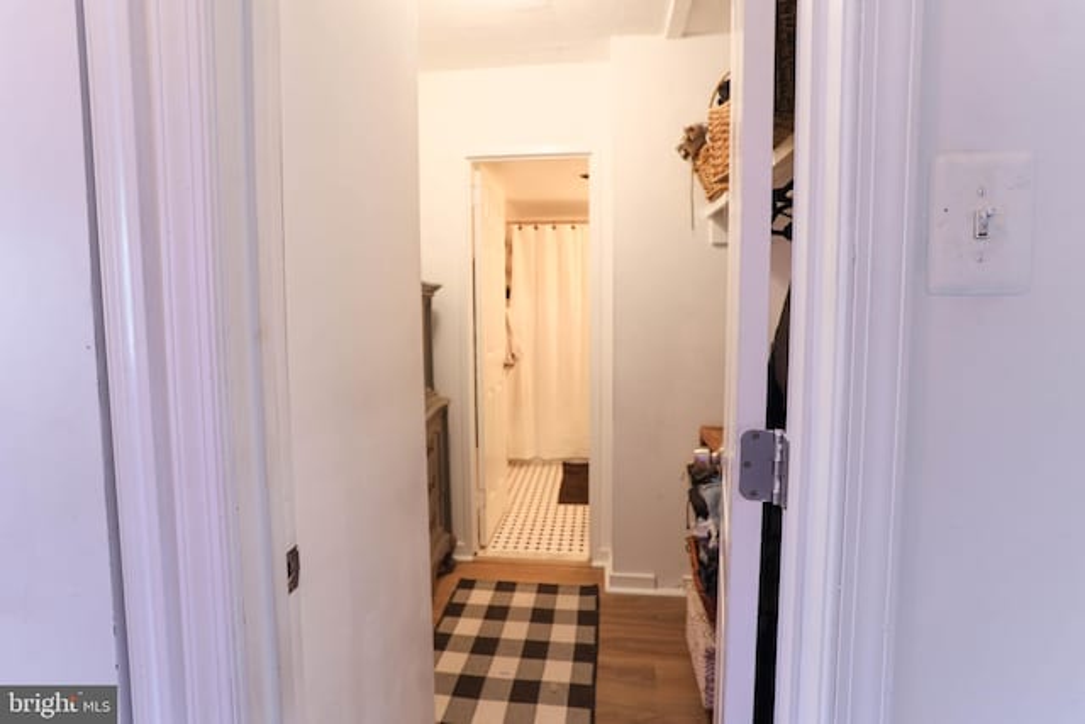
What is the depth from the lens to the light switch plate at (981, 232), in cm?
55.5
